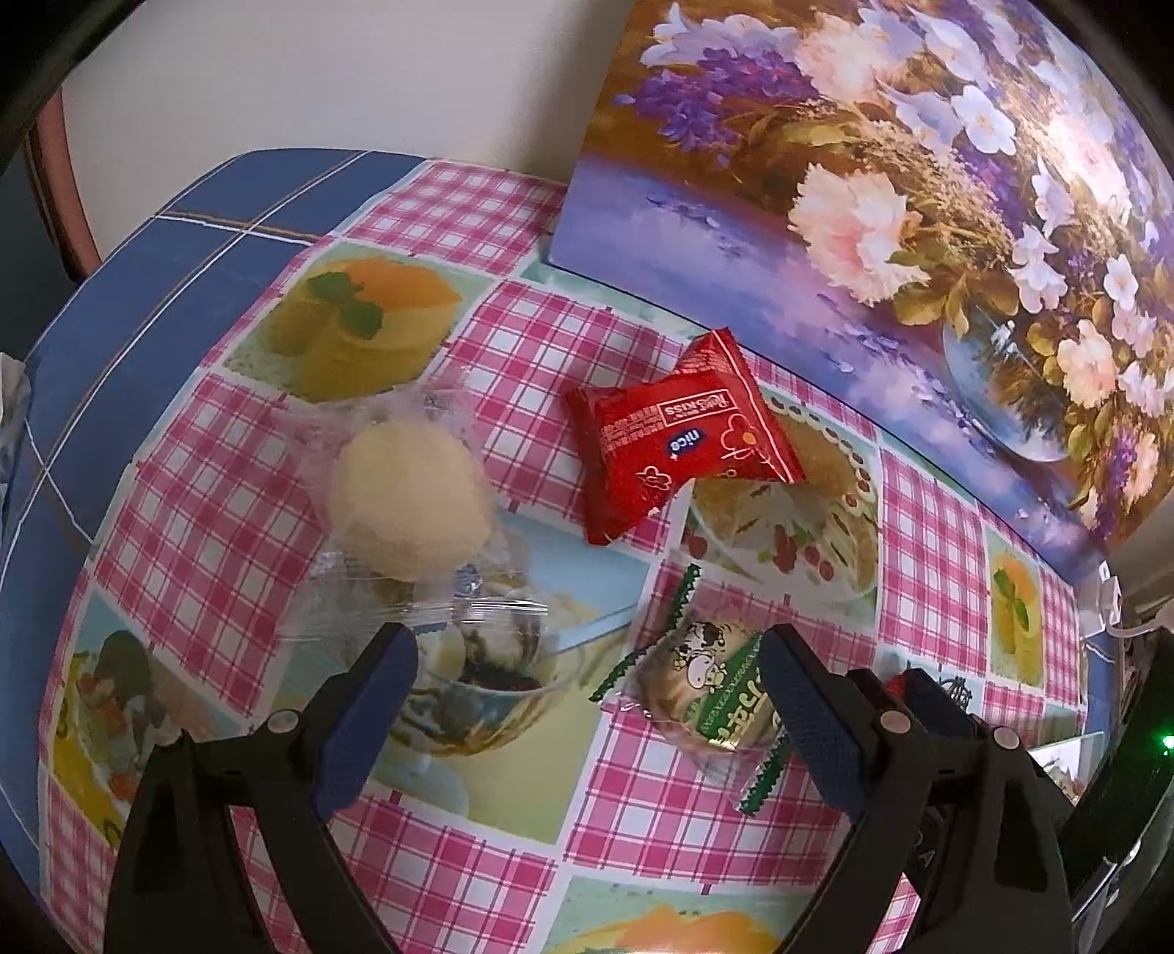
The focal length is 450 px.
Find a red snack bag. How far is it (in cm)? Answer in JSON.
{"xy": [698, 422], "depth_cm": 14.7}
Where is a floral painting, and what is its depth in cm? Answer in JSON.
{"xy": [915, 203], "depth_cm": 14.4}
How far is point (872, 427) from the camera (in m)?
0.243
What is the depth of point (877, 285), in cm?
18.4
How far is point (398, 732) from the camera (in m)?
0.131
